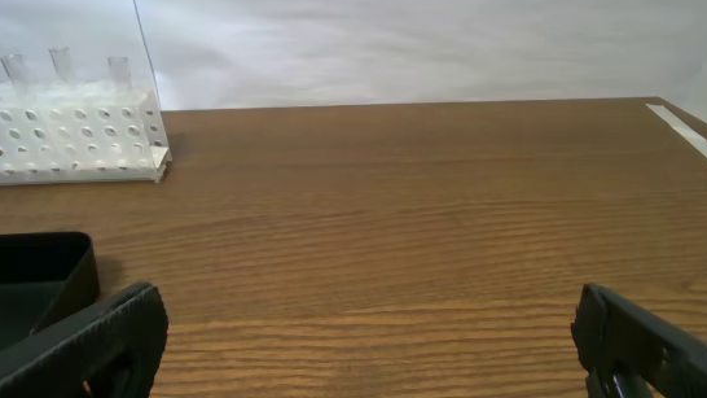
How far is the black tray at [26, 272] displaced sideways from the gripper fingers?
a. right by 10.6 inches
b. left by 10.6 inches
b. left by 10.6 inches

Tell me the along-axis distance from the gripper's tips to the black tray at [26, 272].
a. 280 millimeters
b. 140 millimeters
b. 140 millimeters

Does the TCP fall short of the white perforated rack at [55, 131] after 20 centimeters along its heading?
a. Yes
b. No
a. Yes

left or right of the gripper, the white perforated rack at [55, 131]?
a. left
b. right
a. left

